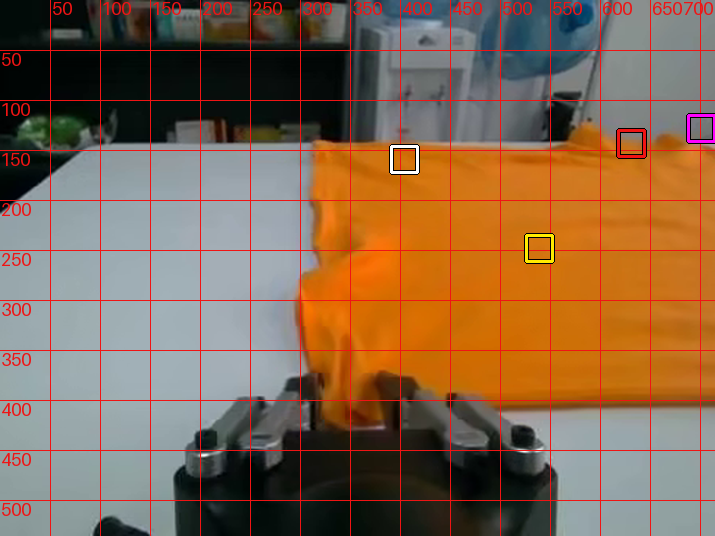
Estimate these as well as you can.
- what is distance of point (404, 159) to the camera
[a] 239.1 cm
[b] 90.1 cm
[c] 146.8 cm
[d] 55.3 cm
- [d] 55.3 cm
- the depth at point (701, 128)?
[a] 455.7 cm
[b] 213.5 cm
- [b] 213.5 cm
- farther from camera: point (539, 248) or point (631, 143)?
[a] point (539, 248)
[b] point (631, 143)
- [b] point (631, 143)
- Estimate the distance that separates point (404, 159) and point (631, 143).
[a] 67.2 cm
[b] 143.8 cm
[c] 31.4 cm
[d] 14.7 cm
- [c] 31.4 cm
